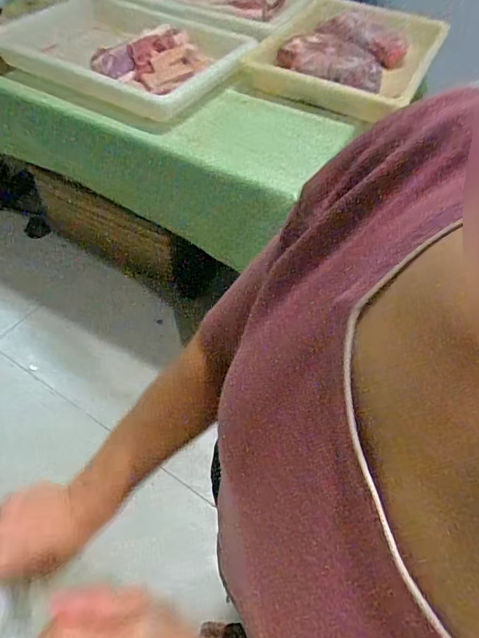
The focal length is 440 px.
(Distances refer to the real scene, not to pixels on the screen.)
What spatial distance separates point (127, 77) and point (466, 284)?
1083mm

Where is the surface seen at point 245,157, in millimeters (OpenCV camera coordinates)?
(14, -373, 1023)

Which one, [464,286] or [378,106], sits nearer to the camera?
[464,286]

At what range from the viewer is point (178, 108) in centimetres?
109.5

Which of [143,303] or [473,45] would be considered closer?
[473,45]

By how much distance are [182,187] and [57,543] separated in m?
0.802

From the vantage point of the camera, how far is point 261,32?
1236mm

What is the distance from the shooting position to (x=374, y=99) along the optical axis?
1.059 meters

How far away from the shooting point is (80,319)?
58.95 inches

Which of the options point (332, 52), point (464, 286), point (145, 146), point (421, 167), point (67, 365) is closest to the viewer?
point (464, 286)

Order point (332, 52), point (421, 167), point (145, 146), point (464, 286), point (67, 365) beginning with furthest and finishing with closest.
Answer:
point (67, 365), point (332, 52), point (145, 146), point (421, 167), point (464, 286)

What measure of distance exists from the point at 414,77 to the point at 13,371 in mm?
1438

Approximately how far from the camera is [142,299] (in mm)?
1477

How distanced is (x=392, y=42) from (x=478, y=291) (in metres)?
1.438

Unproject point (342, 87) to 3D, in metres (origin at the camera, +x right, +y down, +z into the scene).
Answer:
(0.248, -0.560, 1.073)

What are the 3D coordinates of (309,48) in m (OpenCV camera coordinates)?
(0.180, -0.695, 1.143)

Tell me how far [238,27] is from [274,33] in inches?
5.59

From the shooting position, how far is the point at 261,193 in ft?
3.109

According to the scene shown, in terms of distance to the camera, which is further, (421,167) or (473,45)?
(473,45)

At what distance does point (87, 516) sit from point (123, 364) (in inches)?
46.73

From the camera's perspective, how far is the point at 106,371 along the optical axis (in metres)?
1.528

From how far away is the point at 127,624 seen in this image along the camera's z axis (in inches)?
10.46

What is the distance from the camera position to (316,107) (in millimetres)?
1047
